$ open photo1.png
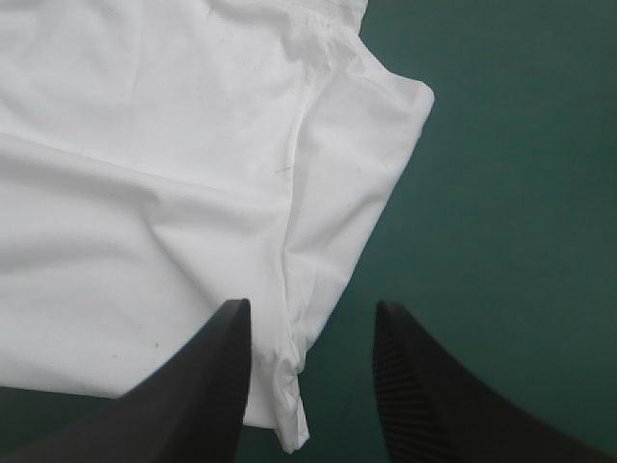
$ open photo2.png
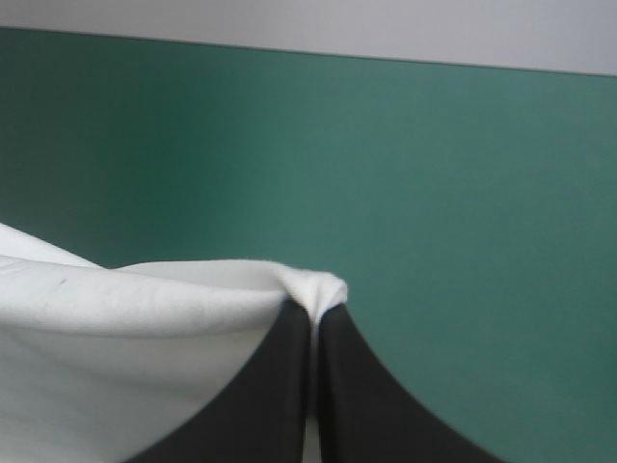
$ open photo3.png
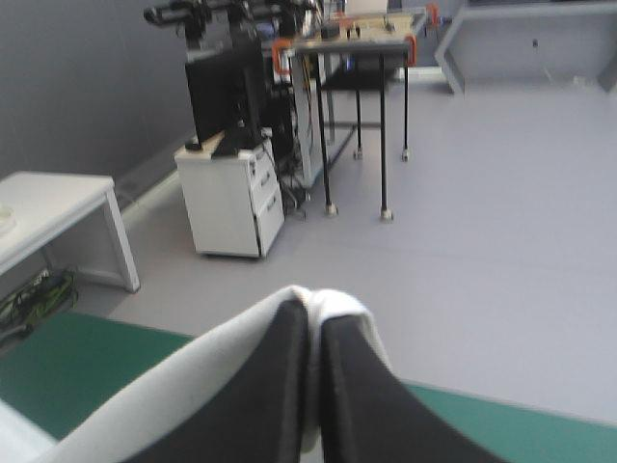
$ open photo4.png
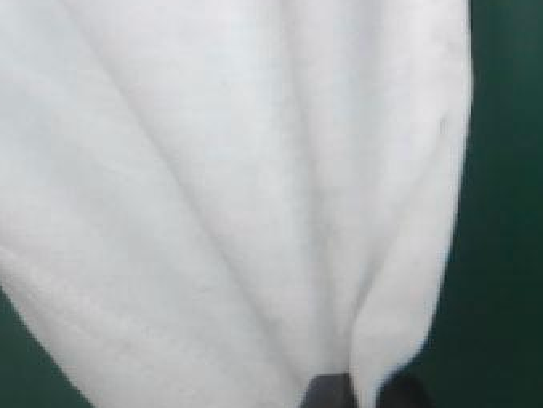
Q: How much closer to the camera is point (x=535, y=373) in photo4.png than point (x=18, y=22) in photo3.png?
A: 208.6 cm
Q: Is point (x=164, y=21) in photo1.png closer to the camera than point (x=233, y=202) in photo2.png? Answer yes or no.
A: yes
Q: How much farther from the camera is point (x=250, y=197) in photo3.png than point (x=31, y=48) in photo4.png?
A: 210.9 cm
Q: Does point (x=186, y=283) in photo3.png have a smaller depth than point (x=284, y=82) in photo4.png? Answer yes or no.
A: no
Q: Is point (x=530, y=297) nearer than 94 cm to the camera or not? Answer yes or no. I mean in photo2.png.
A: yes
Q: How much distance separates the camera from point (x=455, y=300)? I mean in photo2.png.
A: approximately 46.0 cm
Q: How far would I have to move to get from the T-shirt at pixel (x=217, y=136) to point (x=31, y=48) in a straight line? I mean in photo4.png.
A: approximately 4.2 cm
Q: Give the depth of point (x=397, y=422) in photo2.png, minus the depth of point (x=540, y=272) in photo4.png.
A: -8.0 cm
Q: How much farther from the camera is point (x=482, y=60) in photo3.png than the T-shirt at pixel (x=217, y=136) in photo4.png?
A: 402.6 cm
